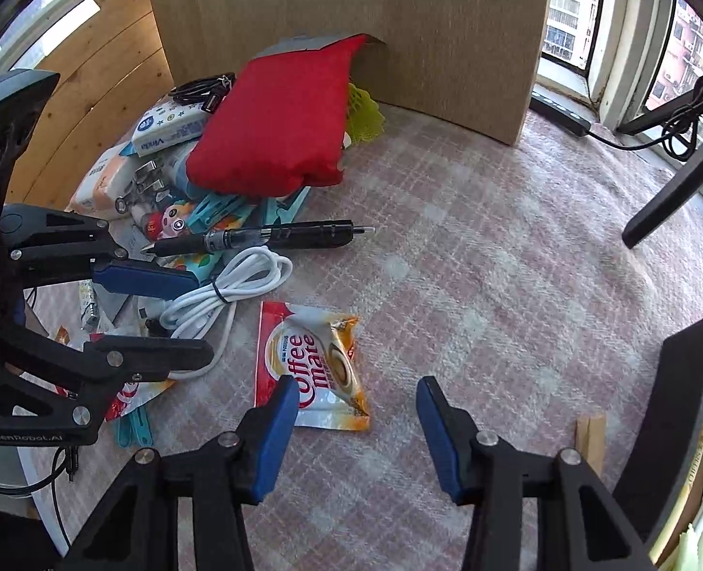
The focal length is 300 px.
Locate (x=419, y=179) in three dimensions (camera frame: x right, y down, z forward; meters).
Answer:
(0.042, -0.066, 0.174)

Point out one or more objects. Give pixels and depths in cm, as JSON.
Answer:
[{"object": "Coffee mate sachet", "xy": [315, 364], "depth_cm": 13.8}, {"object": "wooden clothespin", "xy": [591, 442], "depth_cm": 8.7}]

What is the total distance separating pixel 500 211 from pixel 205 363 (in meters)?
0.177

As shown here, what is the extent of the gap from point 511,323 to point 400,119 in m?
0.169

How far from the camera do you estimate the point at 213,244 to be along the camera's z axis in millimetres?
151

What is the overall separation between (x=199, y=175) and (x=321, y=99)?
0.273 ft

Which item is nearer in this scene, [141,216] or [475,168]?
[475,168]

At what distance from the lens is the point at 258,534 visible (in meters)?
0.107

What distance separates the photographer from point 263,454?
0.230 ft

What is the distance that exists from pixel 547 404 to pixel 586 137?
0.216m

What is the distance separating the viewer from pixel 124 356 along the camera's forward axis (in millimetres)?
89

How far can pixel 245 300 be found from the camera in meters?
0.162

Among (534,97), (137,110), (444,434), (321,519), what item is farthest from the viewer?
(137,110)

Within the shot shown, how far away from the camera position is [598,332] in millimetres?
115

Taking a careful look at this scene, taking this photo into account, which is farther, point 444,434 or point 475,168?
point 475,168

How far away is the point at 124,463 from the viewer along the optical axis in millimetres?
133

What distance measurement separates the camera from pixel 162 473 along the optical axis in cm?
5.9

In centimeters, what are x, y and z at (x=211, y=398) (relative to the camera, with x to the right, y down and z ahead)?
(-7.8, 6.1, 14.3)
